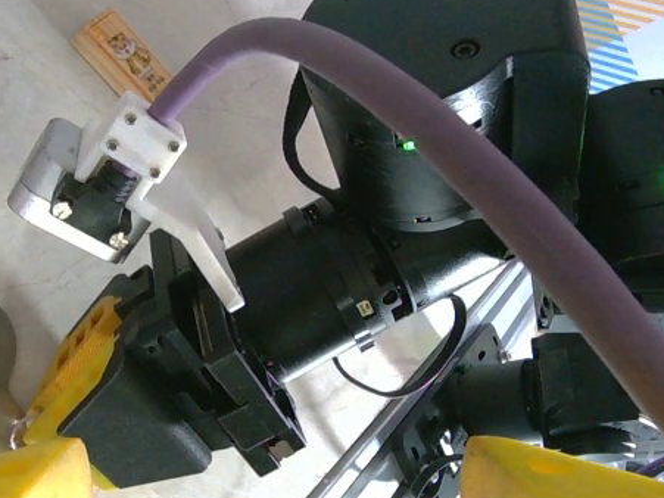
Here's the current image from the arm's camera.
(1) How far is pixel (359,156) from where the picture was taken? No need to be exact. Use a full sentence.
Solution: Along the camera's viewing axis, pixel (359,156) is 16 cm out.
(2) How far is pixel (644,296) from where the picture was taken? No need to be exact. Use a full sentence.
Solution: Along the camera's viewing axis, pixel (644,296) is 19 cm out.
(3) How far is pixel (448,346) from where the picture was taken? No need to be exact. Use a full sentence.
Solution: Along the camera's viewing axis, pixel (448,346) is 45 cm out.
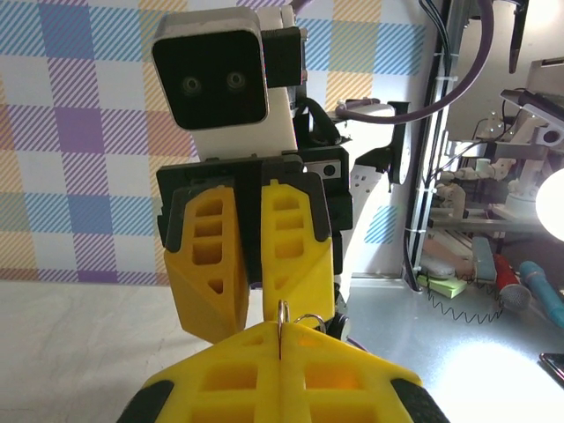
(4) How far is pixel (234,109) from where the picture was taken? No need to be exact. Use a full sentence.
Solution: Along the camera's viewing axis, pixel (234,109) is 15 cm out.
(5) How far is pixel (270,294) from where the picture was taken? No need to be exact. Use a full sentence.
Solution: Along the camera's viewing axis, pixel (270,294) is 11 cm out.
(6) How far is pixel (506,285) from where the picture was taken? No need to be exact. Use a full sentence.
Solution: Along the camera's viewing axis, pixel (506,285) is 68 cm out.
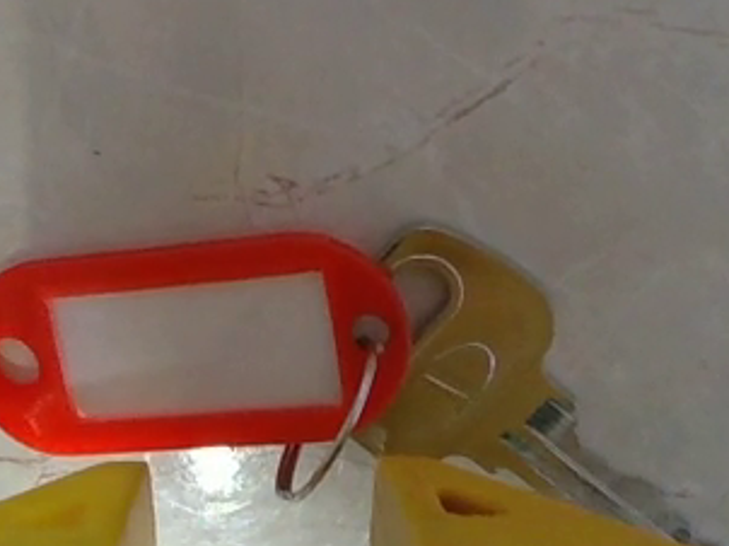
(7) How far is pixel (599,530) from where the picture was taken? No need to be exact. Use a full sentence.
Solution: Along the camera's viewing axis, pixel (599,530) is 8 cm out.
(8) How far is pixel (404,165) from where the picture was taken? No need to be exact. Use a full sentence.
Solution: Along the camera's viewing axis, pixel (404,165) is 10 cm out.
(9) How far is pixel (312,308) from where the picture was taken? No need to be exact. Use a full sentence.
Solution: Along the camera's viewing axis, pixel (312,308) is 10 cm out.
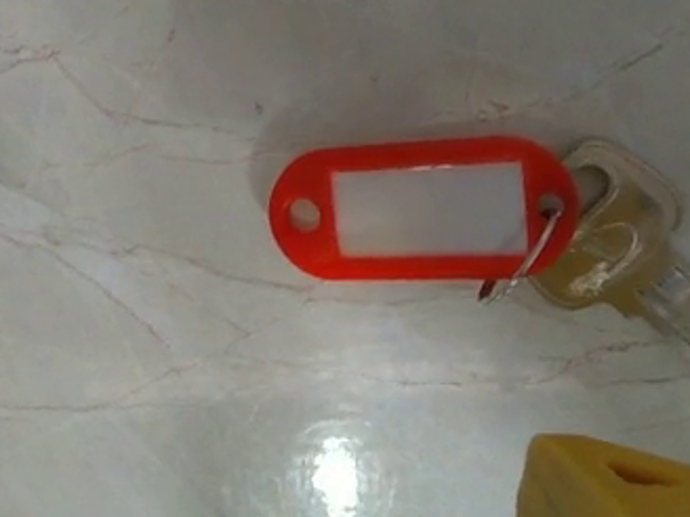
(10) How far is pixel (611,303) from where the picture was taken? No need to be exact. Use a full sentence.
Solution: Along the camera's viewing axis, pixel (611,303) is 14 cm out.
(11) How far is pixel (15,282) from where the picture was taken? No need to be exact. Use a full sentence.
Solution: Along the camera's viewing axis, pixel (15,282) is 16 cm out.
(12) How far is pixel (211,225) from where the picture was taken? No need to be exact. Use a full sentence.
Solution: Along the camera's viewing axis, pixel (211,225) is 15 cm out.
